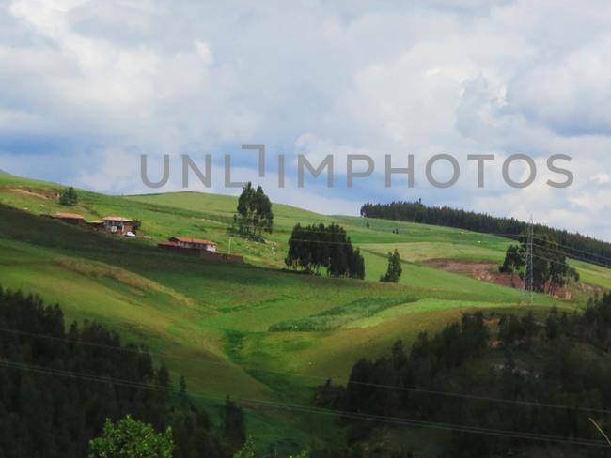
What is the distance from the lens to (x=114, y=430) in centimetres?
1175

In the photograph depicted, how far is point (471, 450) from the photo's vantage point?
73963 millimetres

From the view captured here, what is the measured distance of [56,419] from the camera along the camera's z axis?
2243 inches

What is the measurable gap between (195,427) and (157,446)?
51.0 m

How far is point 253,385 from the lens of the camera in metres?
80.0

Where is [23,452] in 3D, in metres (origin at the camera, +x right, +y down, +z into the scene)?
(-12.16, 9.65, 49.97)

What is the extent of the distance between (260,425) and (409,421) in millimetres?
12079

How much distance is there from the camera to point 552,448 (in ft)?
244

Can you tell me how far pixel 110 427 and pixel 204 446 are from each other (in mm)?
47721

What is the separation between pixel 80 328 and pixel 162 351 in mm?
5998

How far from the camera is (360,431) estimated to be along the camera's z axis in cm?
7723

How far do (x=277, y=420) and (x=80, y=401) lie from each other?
57.0 ft

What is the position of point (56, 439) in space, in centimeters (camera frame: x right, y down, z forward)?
(-1142, 970, 5326)

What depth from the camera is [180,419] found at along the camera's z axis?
62.7 metres

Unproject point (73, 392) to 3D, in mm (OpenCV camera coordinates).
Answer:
(-12173, 8615, 60716)

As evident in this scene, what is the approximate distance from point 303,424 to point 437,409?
33.8ft

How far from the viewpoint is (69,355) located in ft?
222

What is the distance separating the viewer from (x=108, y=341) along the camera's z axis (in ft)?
241
